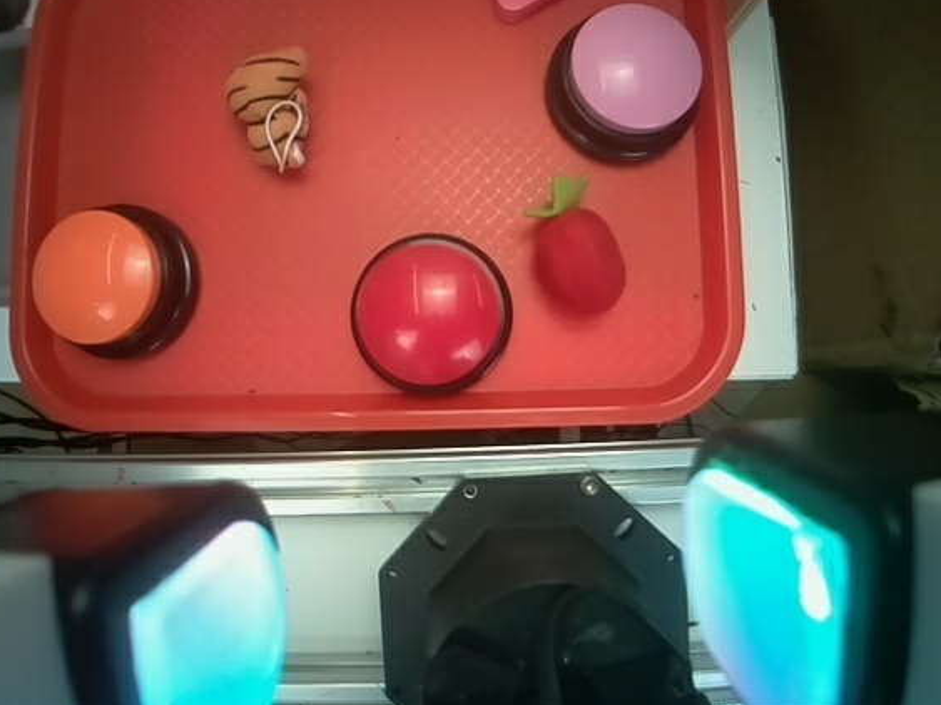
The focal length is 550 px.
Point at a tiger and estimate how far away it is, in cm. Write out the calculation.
Position in the image: (273, 102)
Edge pixels: (265, 53), (268, 168)
Span in pixels = √((268 - 265)² + (168 - 53)²) = 115 px
True span ≈ 5.7 cm
Depth = focal length · true span / span in pixels = 550 · 5.7 / 115 = 27.3 cm
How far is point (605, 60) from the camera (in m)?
0.28
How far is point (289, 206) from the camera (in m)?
0.30
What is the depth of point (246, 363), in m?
0.30
